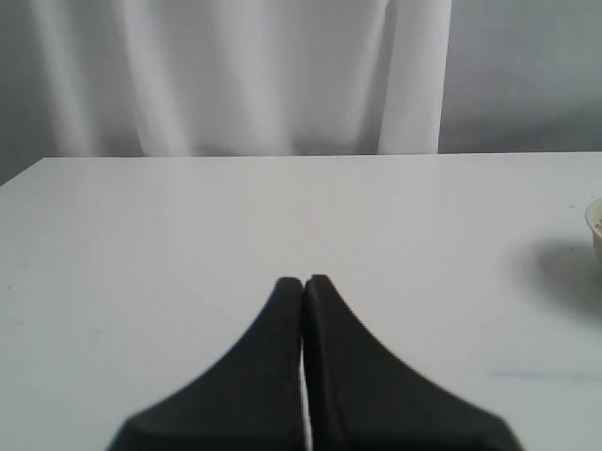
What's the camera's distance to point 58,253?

~45.6 centimeters.

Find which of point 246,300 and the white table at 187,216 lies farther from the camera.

The white table at 187,216.

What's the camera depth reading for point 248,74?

~64.8 centimeters.

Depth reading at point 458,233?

~46.7 centimeters.

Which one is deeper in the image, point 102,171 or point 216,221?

Point 102,171.

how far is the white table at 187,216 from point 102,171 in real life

~19.6 centimeters.

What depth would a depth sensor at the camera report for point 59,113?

~67.3 centimeters.

